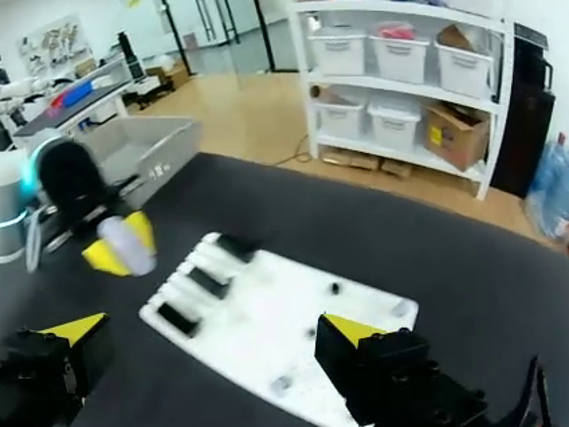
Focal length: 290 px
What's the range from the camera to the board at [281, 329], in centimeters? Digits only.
29
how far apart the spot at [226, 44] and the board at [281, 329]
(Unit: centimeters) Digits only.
408
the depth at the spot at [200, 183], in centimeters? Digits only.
51
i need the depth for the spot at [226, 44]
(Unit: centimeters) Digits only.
343
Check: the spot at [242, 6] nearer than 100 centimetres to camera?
no
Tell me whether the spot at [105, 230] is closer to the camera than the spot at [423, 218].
yes
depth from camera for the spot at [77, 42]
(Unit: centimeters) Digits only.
288
